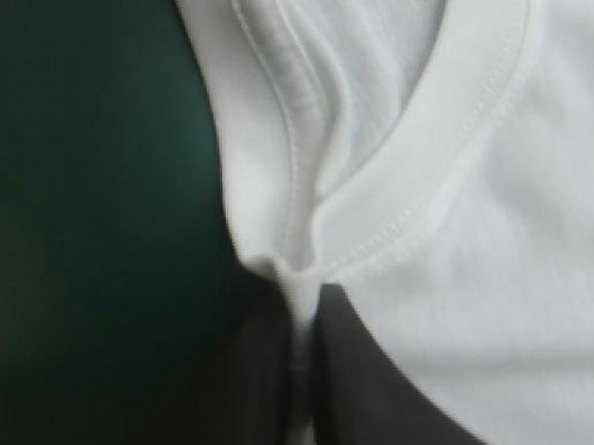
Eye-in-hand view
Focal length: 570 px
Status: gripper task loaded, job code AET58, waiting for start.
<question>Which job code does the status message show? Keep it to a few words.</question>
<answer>AET58</answer>
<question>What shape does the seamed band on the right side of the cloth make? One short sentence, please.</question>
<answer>It makes a gentle curve.</answer>
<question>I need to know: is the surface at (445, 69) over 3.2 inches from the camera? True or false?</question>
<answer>True.</answer>
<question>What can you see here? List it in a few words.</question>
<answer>White stitched fabric, dark gripper tips, dark green background</answer>
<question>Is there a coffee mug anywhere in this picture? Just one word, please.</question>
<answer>No</answer>
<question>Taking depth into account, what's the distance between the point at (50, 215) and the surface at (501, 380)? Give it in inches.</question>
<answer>4.2</answer>
